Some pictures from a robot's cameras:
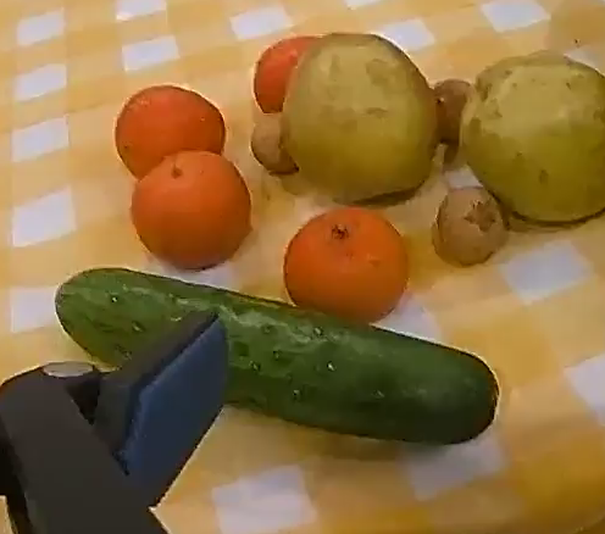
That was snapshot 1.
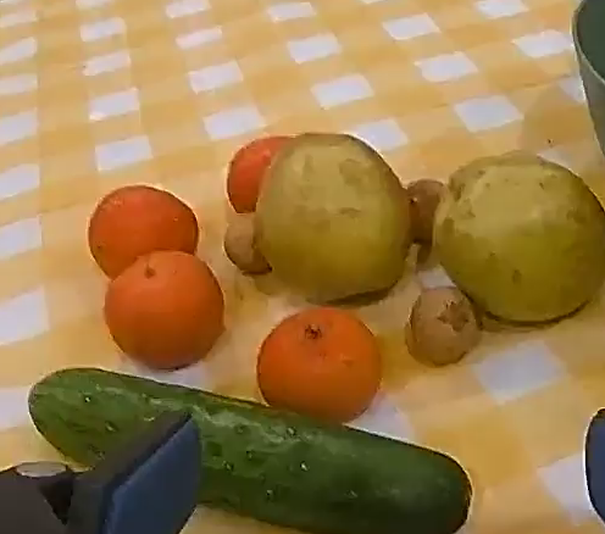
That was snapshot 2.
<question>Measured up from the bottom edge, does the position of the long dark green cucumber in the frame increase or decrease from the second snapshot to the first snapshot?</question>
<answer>increase</answer>
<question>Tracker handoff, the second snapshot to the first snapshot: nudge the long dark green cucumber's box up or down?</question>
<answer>up</answer>
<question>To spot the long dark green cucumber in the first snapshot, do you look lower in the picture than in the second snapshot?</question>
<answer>no</answer>
